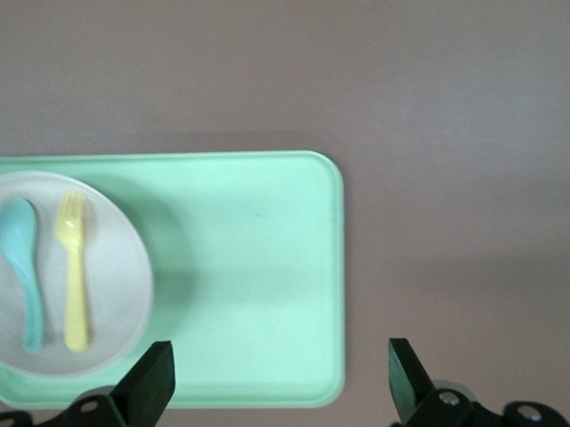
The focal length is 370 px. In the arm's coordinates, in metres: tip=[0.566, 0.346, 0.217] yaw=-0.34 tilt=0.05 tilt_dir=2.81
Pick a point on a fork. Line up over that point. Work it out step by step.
Fork: pixel (70, 215)
Where the gripper would land: (303, 248)
Offset right in the image ≈ -0.227 m
Offset up in the image ≈ 0.037 m
Image right, in the arm's axes = (cos(yaw), sin(yaw)) = (cos(-0.34), sin(-0.34)) = (0.943, -0.333)
Image up, in the arm's axes = (-sin(yaw), cos(yaw)) = (0.333, 0.943)
Move = offset right × image right + offset up × image up = -0.227 × (0.943, -0.333) + 0.037 × (0.333, 0.943) = (-0.202, 0.110) m
New position = tip + move = (0.566, 0.346) + (-0.202, 0.110) = (0.364, 0.456) m
Length of the move = √((-0.202)² + 0.110²) = 0.230 m
Lined up before the move (within 0.02 m)? 0.230 ≥ 0.02, so no
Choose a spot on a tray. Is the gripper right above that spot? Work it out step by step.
Tray: pixel (241, 230)
Where the gripper would land: (303, 248)
Offset right in the image ≈ -0.063 m
Offset up in the image ≈ 0.019 m
Image right, in the arm's axes = (cos(yaw), sin(yaw)) = (cos(-0.34), sin(-0.34)) = (0.943, -0.333)
Image up, in the arm's axes = (-sin(yaw), cos(yaw)) = (0.333, 0.943)
Move = offset right × image right + offset up × image up = -0.063 × (0.943, -0.333) + 0.019 × (0.333, 0.943) = (-0.053, 0.039) m
New position = tip + move = (0.566, 0.346) + (-0.053, 0.039) = (0.513, 0.385) m
Length of the move = √((-0.053)² + 0.039²) = 0.066 m
Lined up (within 0.02 m)? 0.066 ≥ 0.02, so no
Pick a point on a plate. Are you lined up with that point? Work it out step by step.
Plate: pixel (119, 278)
Where the gripper would land: (303, 248)
Offset right in the image ≈ -0.190 m
Offset up in the image ≈ -0.029 m
Image right, in the arm's axes = (cos(yaw), sin(yaw)) = (cos(-0.34), sin(-0.34)) = (0.943, -0.333)
Image up, in the arm's axes = (-sin(yaw), cos(yaw)) = (0.333, 0.943)
Move = offset right × image right + offset up × image up = -0.190 × (0.943, -0.333) + (-0.029) × (0.333, 0.943) = (-0.189, 0.036) m
New position = tip + move = (0.566, 0.346) + (-0.189, 0.036) = (0.377, 0.382) m
Length of the move = √((-0.189)² + 0.036²) = 0.192 m
Lined up (within 0.02 m)? 0.192 ≥ 0.02, so no
